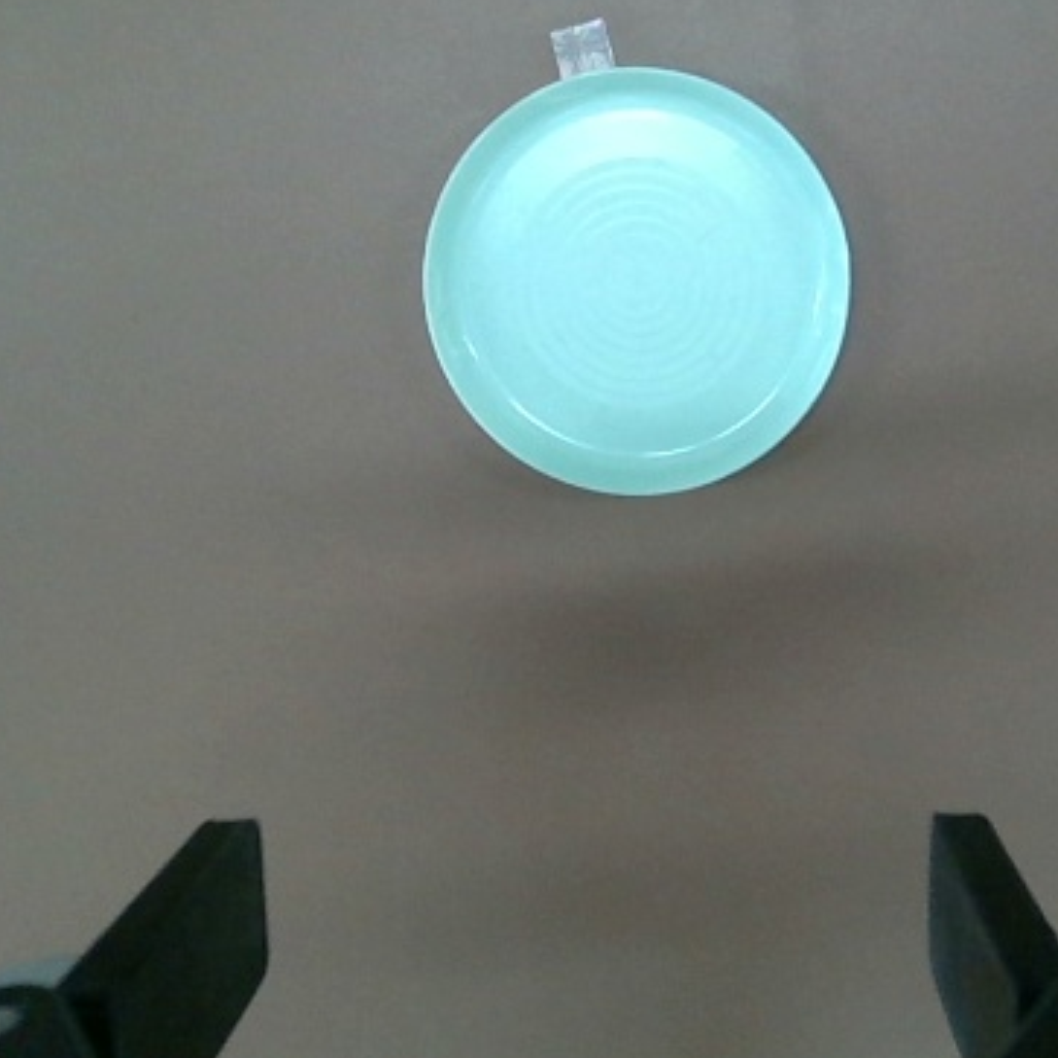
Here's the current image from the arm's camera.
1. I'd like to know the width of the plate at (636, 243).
The real width of the plate at (636, 243) is roughly 7.3 in.
